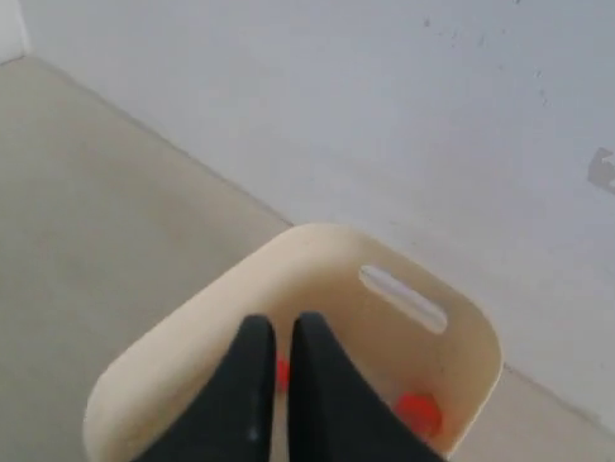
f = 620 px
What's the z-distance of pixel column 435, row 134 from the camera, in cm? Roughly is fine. approximately 47 centimetres
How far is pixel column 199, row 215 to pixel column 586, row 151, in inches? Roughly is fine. approximately 15 inches
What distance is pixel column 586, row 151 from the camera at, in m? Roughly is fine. approximately 0.40 metres
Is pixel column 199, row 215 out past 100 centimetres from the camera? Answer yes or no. no
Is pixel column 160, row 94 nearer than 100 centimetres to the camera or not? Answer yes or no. yes
